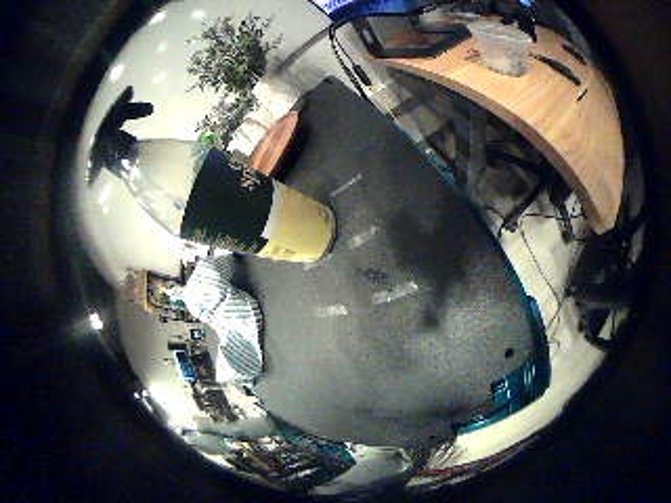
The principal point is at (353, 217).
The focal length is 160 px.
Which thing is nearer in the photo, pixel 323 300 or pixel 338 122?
pixel 323 300

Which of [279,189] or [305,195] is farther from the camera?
[305,195]

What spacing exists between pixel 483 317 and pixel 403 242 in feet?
0.322

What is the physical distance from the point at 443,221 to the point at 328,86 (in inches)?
20.20

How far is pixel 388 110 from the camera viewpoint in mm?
690

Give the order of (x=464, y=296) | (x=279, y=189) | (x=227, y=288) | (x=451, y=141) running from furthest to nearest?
(x=451, y=141) → (x=227, y=288) → (x=279, y=189) → (x=464, y=296)

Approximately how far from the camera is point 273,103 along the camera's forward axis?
356 mm

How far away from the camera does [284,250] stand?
0.141 meters

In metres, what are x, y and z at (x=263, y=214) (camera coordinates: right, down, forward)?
(-0.074, 0.002, 0.114)

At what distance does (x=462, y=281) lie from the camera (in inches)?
4.20

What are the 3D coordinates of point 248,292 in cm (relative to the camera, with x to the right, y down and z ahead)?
(-23.2, 17.1, 27.1)

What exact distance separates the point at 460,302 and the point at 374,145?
0.207 metres

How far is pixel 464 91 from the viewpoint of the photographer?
0.598ft

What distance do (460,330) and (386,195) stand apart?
0.148m

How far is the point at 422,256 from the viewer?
13.1cm

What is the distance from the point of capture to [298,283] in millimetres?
200

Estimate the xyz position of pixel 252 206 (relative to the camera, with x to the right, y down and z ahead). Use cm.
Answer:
(-7.9, -0.5, 10.6)

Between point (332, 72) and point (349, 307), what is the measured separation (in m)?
0.740

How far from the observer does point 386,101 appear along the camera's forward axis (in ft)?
2.119

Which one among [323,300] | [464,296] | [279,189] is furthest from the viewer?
[323,300]

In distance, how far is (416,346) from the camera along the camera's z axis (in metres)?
0.105

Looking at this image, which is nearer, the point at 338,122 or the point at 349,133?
the point at 349,133

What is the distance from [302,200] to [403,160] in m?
0.122
